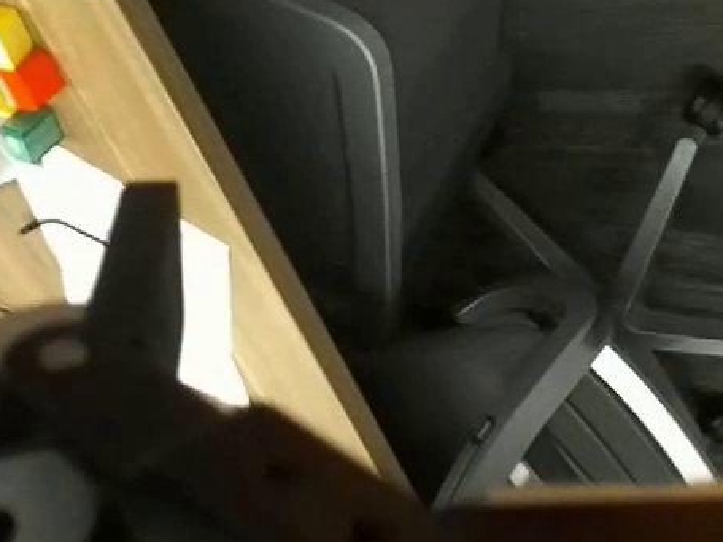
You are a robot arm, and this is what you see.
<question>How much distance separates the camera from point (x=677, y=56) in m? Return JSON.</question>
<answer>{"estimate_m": 1.35}</answer>
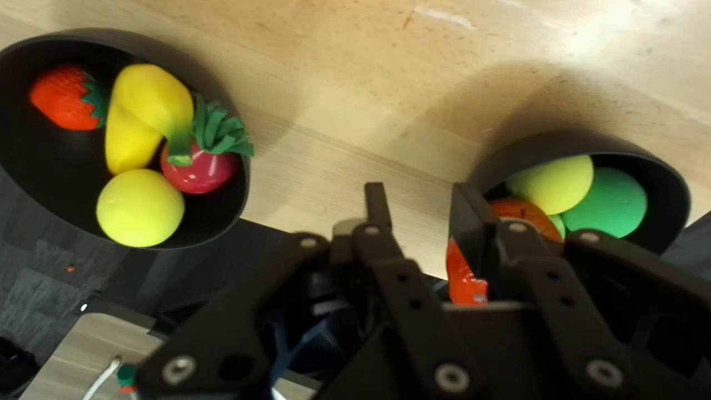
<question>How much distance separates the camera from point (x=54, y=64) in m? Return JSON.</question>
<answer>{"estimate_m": 0.26}</answer>
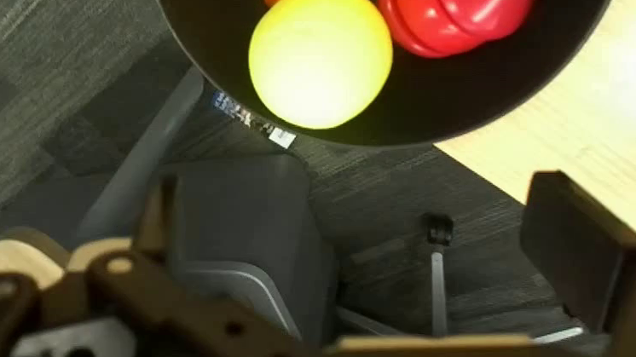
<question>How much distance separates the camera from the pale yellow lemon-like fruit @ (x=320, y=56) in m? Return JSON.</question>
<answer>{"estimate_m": 0.26}</answer>
